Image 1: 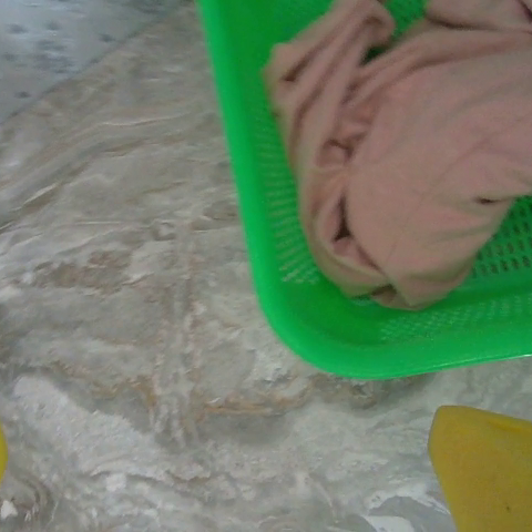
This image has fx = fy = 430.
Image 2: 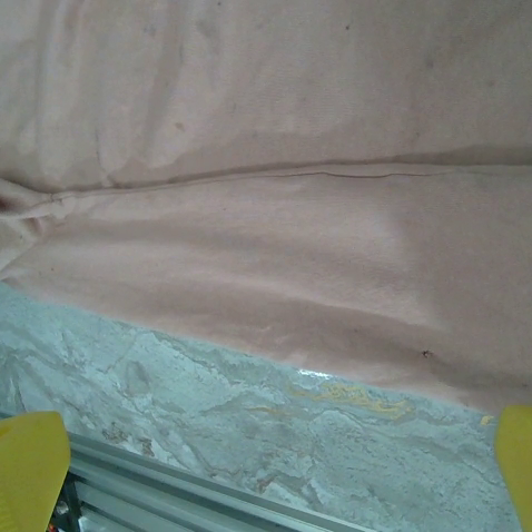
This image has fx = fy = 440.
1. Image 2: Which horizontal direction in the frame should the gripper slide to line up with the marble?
right
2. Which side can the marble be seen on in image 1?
left
